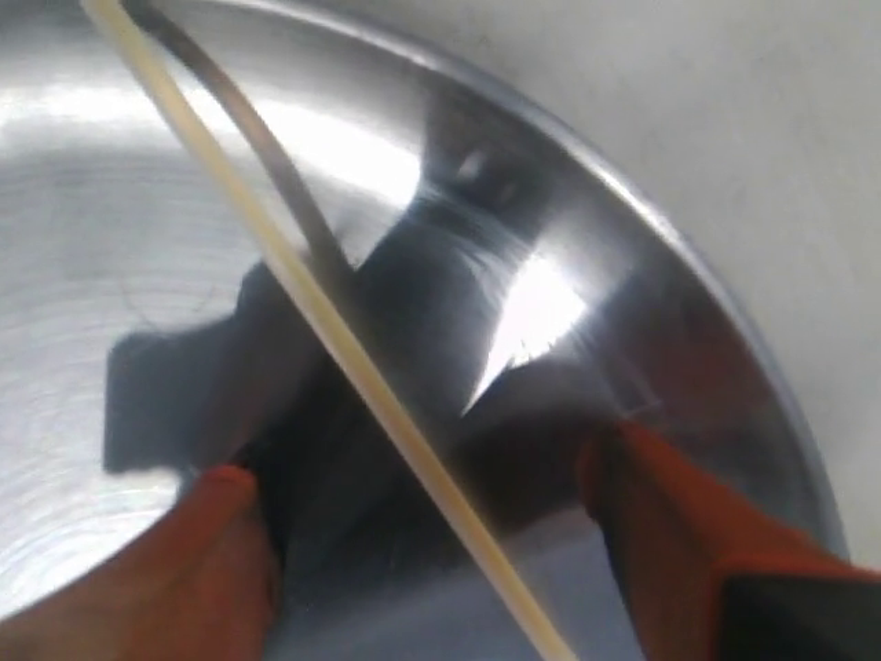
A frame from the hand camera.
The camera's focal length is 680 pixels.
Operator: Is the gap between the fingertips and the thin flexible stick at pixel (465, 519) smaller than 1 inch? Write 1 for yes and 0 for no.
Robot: 1
